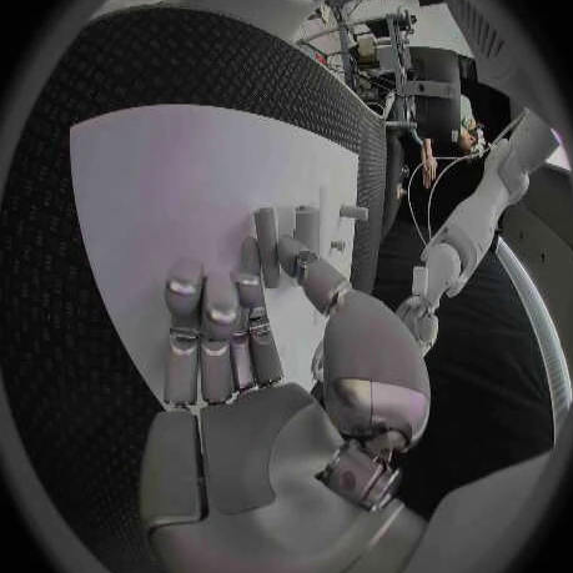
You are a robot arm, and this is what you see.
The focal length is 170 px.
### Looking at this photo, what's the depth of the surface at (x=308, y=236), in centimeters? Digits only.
15.2

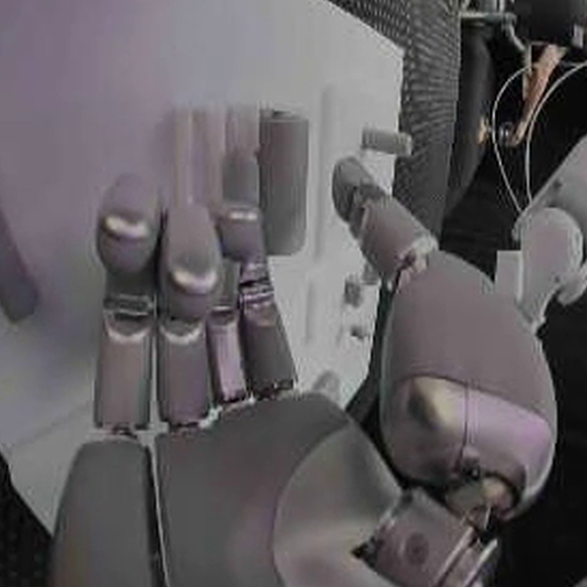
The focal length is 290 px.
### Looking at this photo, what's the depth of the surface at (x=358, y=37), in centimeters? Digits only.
19.2

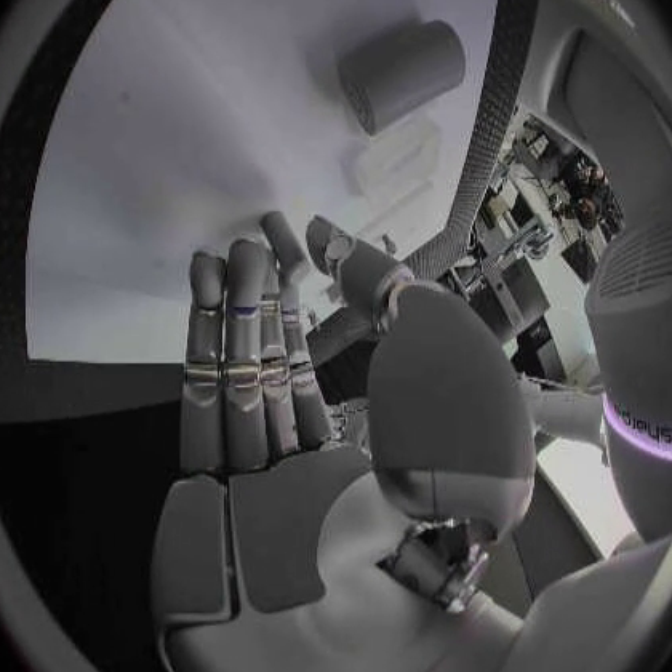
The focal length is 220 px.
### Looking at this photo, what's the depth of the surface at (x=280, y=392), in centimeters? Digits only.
9.7

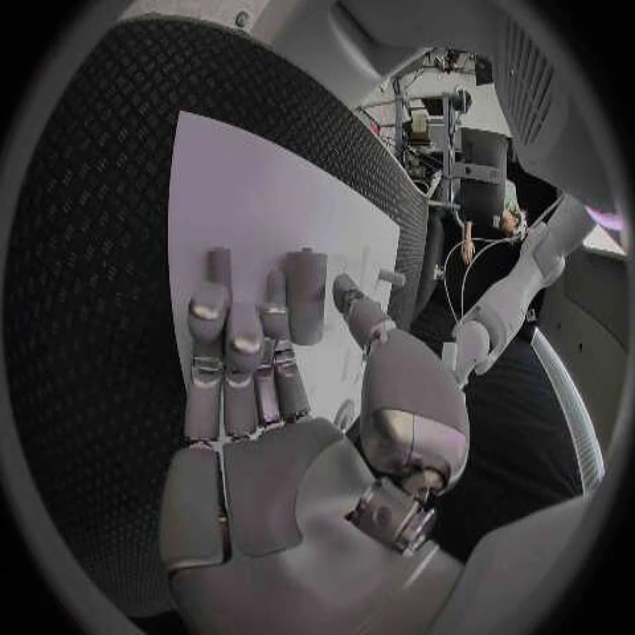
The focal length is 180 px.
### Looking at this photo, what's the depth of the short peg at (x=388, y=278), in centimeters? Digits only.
26.6

